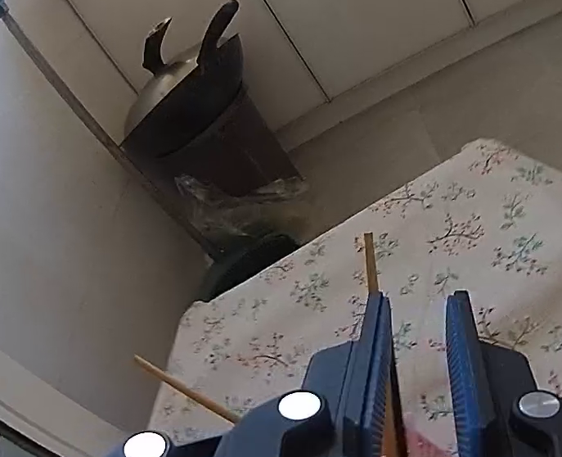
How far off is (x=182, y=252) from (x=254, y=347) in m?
0.627

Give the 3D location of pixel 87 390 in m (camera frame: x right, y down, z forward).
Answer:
(-0.309, 0.244, 0.709)

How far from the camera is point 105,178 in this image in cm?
97.9

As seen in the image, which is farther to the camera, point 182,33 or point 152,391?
point 182,33

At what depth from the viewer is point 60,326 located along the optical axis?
72.3cm

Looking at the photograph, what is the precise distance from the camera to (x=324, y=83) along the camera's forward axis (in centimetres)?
119.1

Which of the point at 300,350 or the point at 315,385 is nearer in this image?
the point at 315,385

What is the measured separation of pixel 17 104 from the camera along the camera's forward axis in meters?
0.810

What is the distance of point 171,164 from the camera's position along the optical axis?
40.23 inches

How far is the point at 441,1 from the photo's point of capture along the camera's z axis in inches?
40.83

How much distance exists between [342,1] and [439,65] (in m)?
0.300

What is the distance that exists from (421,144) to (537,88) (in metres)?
0.280

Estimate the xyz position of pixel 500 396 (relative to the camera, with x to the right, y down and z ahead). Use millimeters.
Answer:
(36, 30, 77)

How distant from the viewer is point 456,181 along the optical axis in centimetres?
49.2

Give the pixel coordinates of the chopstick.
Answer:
(373, 271)

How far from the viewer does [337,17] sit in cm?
107.7

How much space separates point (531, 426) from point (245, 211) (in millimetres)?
919

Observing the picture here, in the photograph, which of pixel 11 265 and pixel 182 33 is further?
pixel 182 33
